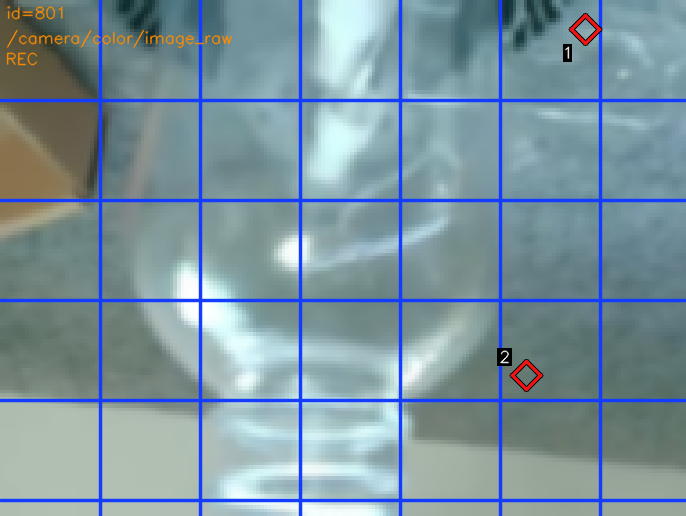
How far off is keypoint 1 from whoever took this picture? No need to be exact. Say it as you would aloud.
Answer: Twenty-six centimetres.
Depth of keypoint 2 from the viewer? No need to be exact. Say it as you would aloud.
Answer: Forty-six centimetres.
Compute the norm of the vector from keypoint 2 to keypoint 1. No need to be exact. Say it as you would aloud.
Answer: Twenty-five centimetres.
